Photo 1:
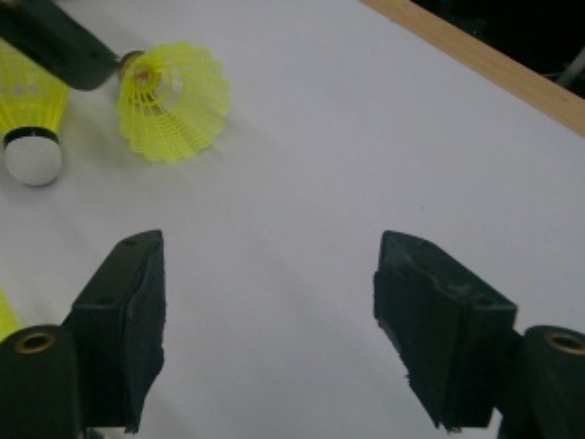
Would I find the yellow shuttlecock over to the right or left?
Left.

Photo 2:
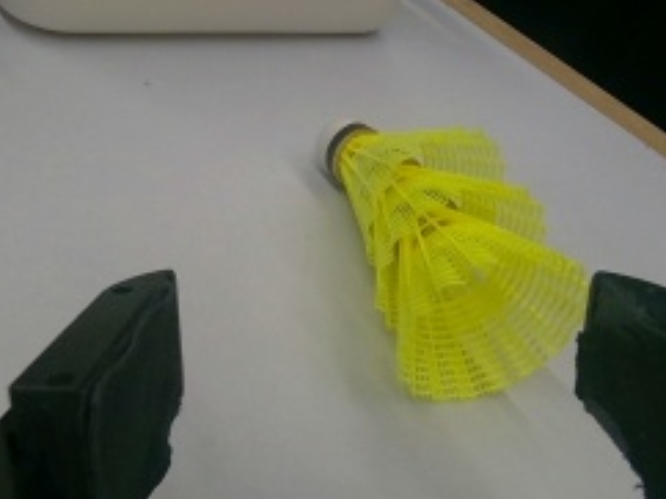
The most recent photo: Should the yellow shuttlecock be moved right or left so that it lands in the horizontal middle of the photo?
Left.

